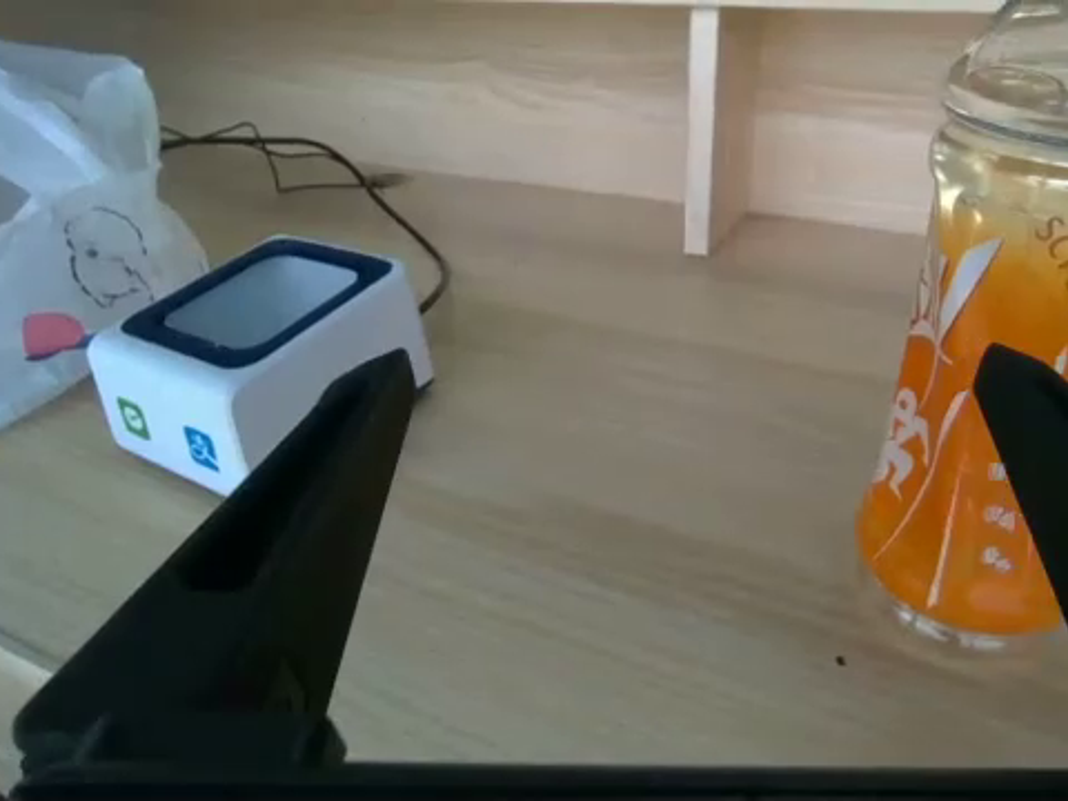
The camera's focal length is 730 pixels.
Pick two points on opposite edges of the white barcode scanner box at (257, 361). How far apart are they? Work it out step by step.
Physical span ~ 14.4 cm
Edge pixels: (117, 437), (406, 281)
Span in pixels = sqrt((406 - 117)**2 + (437 - 281)**2) = 328 px
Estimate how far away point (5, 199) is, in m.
0.489
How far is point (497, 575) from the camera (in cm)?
27.0
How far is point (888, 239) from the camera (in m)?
0.535
